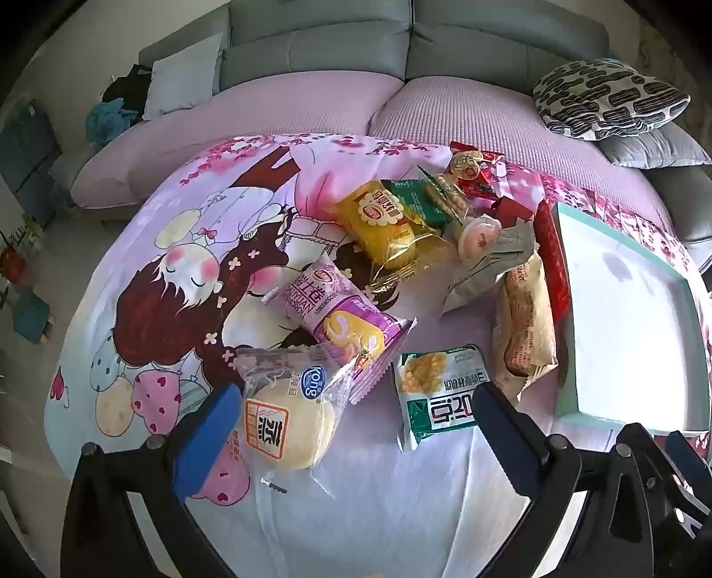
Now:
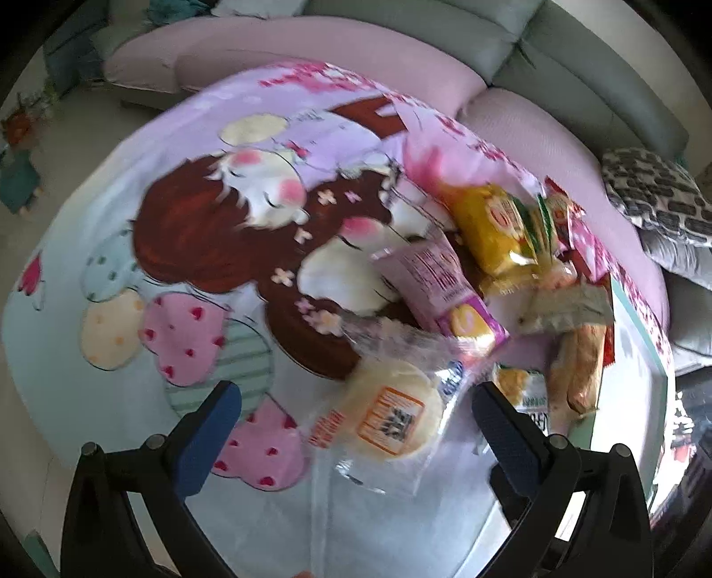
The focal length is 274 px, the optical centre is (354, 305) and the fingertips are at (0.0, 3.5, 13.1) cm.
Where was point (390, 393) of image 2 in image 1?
[252, 405]
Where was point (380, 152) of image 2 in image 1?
[273, 204]
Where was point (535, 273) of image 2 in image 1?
[443, 245]
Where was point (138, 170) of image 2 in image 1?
[109, 289]
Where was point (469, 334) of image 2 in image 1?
[344, 336]
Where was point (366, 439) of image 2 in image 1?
[256, 448]
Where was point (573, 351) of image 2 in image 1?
[506, 308]
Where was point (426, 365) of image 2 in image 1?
[288, 377]
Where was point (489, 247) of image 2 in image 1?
[373, 244]
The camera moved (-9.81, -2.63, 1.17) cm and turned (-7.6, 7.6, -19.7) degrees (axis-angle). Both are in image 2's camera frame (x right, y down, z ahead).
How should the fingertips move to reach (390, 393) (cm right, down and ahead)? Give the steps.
Match in image 1: (252, 405)
Lens distortion: too large to triangulate
Depth by eye ≈ 11.8 cm
Right of the camera = (x - centre x) · depth / focal length = (390 - 354) · 11.8 / 274 = 1.6 cm
Down from the camera = (y - centre y) · depth / focal length = (393 - 305) · 11.8 / 274 = 3.8 cm
Offset = (right, down, depth) - fingertips = (1.6, 3.8, 11.8) - (0.0, 3.5, 13.1) = (1.6, 0.3, -1.3) cm
Between the fingers? yes
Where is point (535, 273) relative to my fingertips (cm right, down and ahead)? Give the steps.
Match in image 1: (443, 245)
Lens distortion: too large to triangulate
Depth by eye ≈ 19.6 cm
Right of the camera ≈ 15.4 cm
Down from the camera ≈ -2.8 cm
Offset = (right, down, depth) - fingertips = (15.4, -2.8, 19.6) - (0.0, 3.5, 13.1) = (15.4, -6.3, 6.5) cm
Between the fingers? no
